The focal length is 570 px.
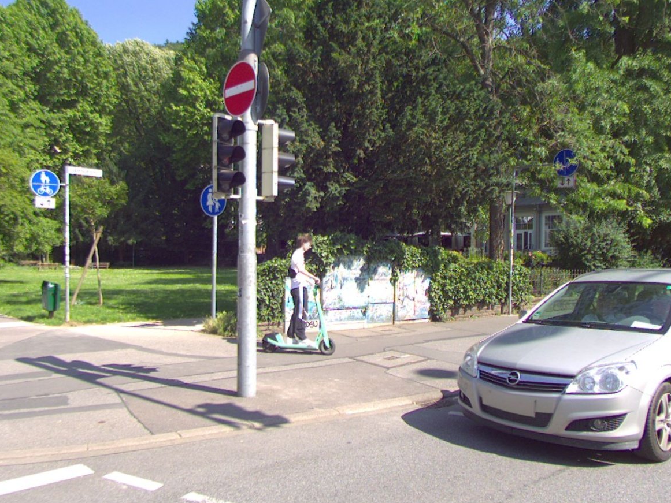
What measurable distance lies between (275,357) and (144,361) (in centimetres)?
193

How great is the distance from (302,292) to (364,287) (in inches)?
116

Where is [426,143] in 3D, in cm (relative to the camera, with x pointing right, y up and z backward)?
(174, 200, -1126)

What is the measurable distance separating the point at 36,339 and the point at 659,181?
61.6 feet

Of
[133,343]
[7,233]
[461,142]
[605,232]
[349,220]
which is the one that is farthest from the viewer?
[7,233]

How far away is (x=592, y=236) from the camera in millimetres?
18063

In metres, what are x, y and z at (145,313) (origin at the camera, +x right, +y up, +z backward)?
(-4.77, -1.49, -14.07)

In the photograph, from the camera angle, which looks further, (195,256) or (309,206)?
(195,256)

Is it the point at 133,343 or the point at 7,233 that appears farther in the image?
the point at 7,233

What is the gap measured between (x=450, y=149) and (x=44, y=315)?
9.99 m

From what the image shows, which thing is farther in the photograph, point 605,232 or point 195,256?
point 195,256

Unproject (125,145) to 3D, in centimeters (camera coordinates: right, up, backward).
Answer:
(-2685, 1306, -7195)

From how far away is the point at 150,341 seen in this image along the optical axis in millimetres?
9982

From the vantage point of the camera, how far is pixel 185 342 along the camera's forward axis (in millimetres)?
9700

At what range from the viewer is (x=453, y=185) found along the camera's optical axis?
40.7 ft

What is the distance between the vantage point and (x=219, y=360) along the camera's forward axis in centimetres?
841

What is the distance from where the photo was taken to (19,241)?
28.2 m

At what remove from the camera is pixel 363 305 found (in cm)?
1198

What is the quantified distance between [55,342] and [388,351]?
5.88 m

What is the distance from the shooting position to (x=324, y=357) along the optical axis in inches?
347

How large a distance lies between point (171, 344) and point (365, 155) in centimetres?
551

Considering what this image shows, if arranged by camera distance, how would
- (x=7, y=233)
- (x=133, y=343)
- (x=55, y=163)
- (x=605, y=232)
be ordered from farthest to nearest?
(x=55, y=163) > (x=7, y=233) > (x=605, y=232) > (x=133, y=343)

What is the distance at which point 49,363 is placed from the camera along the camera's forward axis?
796 centimetres
